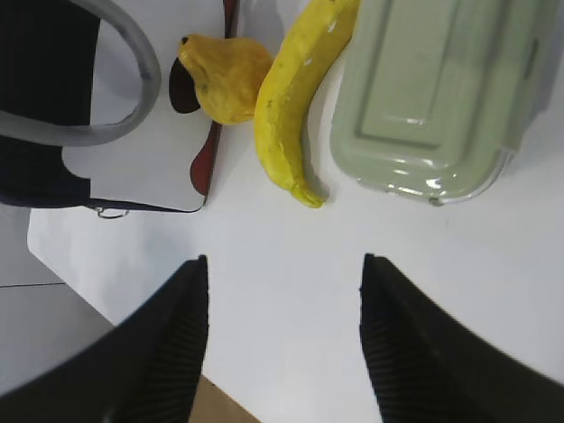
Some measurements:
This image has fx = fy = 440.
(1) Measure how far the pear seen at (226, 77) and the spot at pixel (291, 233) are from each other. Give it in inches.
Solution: 5.5 inches
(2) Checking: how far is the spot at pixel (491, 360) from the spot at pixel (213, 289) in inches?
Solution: 14.8 inches
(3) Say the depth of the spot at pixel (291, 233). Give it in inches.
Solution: 14.4 inches
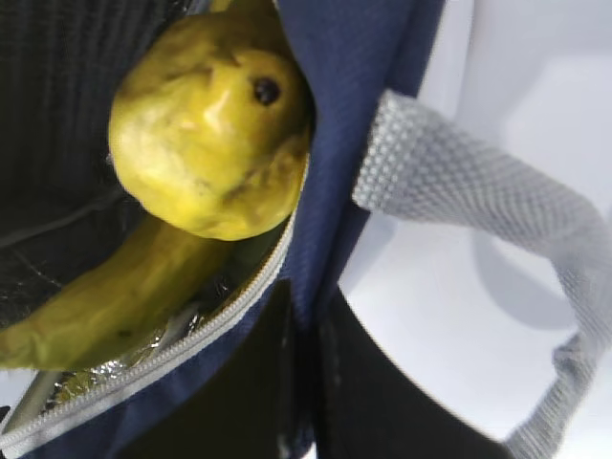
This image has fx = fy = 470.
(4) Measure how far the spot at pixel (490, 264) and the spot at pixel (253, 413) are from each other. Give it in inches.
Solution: 7.2 inches
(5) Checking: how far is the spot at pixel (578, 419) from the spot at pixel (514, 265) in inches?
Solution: 2.7 inches
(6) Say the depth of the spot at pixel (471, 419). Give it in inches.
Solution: 8.9 inches
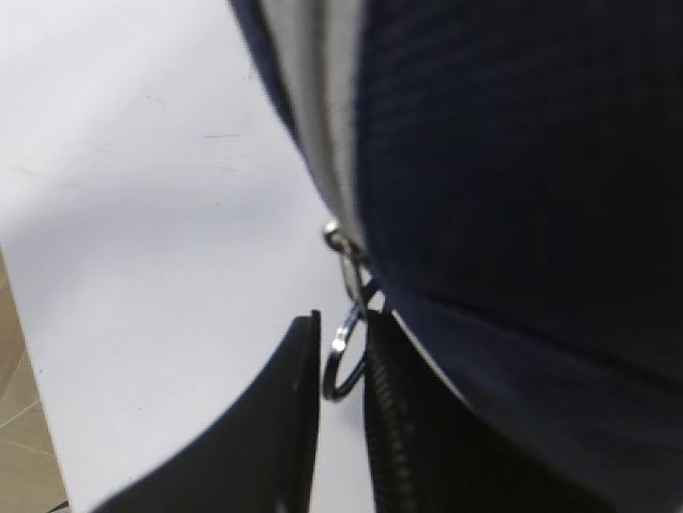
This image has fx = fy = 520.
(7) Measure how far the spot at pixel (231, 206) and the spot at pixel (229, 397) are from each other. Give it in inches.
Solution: 2.9 inches
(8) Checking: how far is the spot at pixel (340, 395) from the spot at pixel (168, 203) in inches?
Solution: 4.3 inches
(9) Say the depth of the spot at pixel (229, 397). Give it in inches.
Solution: 7.0 inches
